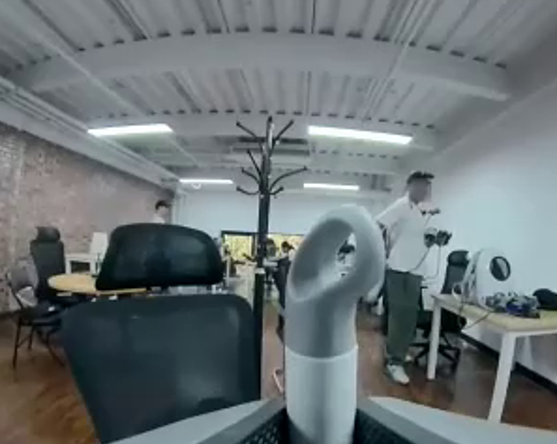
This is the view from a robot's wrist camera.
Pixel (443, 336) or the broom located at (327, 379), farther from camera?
I think pixel (443, 336).
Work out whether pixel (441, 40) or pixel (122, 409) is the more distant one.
I think pixel (441, 40).
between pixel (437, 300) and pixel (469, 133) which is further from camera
Pixel (469, 133), I'd say.
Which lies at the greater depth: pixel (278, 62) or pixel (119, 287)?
Pixel (278, 62) is the more distant one.
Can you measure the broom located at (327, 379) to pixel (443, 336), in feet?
Roughly 10.2 feet.
